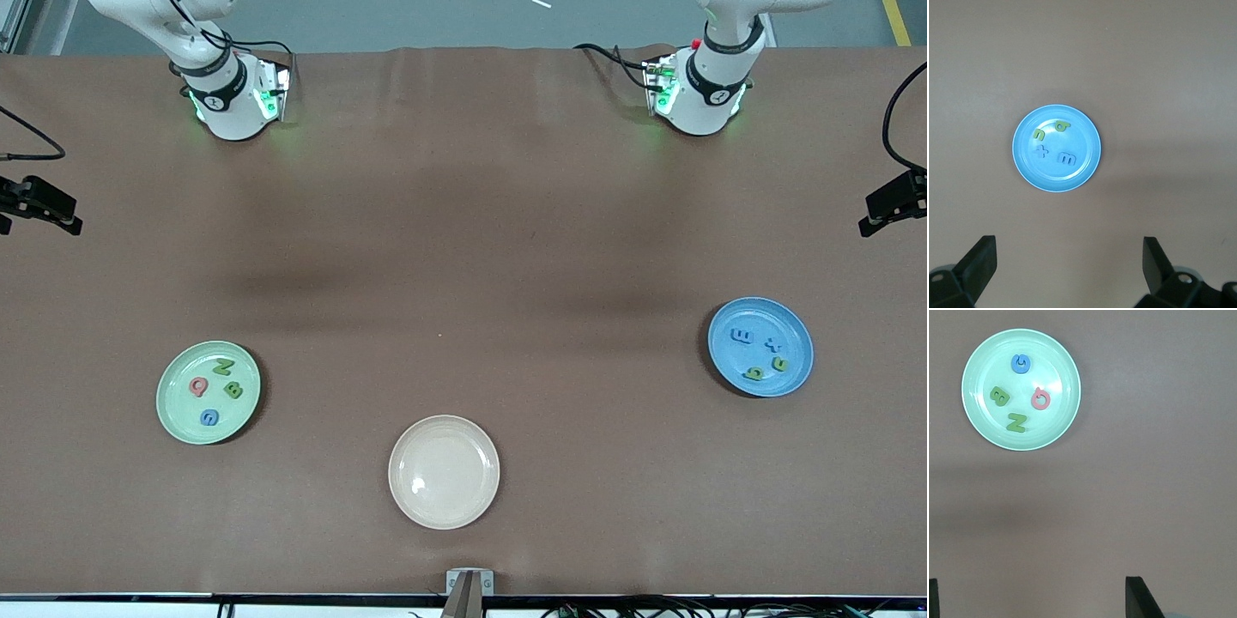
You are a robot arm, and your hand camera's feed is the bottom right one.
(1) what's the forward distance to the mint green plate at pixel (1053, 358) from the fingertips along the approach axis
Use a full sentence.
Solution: Only counting the approach direction, the mint green plate at pixel (1053, 358) is forward of the fingertip plane by 39.2 cm.
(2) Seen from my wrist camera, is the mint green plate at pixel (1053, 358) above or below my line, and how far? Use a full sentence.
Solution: In the gripper's frame, the mint green plate at pixel (1053, 358)'s up/down displacement from the approach line is 19.8 cm up.
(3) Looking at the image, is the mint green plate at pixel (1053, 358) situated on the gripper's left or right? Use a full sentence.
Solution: The mint green plate at pixel (1053, 358) lies to the gripper's right.
